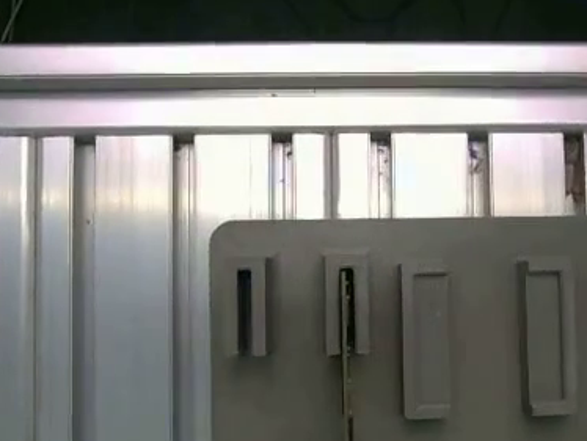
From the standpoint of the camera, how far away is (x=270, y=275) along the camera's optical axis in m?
0.23

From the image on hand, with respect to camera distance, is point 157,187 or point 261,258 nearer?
point 261,258

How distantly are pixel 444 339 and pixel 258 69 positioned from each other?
0.13 m

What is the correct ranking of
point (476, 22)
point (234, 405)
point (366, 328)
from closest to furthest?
point (366, 328) → point (234, 405) → point (476, 22)

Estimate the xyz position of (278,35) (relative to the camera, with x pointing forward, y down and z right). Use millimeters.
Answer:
(1099, -321, -24)

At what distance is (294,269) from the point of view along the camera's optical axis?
9.50 inches

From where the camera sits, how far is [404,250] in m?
0.24

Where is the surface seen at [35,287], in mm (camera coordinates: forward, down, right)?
(254, 27, -103)

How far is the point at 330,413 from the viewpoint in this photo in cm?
23.6

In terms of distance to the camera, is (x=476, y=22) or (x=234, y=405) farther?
(x=476, y=22)

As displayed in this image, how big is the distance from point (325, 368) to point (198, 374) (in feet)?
0.17

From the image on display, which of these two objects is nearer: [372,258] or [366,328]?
[366,328]

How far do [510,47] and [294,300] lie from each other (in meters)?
0.14

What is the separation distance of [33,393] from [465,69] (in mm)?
216

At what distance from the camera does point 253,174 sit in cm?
25.4

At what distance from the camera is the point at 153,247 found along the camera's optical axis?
25.3 cm

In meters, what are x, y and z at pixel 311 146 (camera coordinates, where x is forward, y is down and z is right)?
(0.254, -0.030, 0.008)

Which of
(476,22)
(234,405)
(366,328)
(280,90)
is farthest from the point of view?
(476,22)

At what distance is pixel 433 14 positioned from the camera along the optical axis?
1.09 meters

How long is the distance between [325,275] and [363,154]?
59 millimetres

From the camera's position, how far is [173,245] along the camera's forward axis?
0.25 metres

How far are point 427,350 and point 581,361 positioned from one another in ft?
0.21

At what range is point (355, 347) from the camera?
218mm
